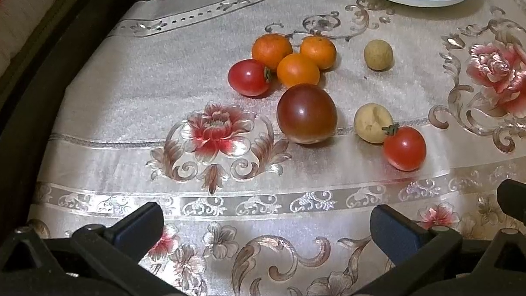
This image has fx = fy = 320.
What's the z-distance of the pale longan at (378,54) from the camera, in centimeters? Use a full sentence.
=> The pale longan at (378,54) lies at roughly 24.7cm from the camera.
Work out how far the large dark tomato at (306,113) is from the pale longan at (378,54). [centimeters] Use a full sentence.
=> The distance separating the large dark tomato at (306,113) and the pale longan at (378,54) is roughly 9.5cm.
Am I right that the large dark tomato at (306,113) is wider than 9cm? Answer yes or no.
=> no
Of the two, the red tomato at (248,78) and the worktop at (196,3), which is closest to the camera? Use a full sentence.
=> Of the red tomato at (248,78) and the worktop at (196,3), the one in front from the camera's view is the red tomato.
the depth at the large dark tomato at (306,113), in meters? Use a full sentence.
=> From the viewpoint of this photo, the large dark tomato at (306,113) is 0.202m away.
